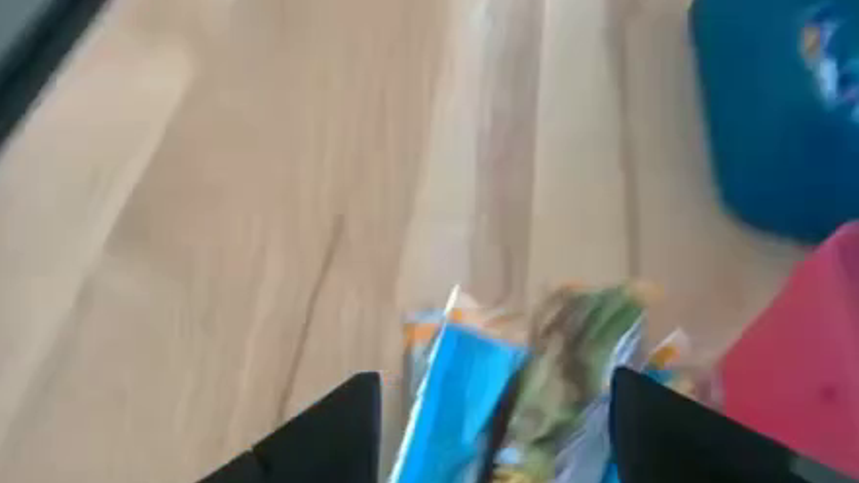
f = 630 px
wrist-cam gripper alignment to the blue-green bar at [517, 460] (meters; positive means left and up) = -0.013, -0.051
remaining stroke from the gripper tips to the blue-green bar at [517, 460] (meters) = 0.051
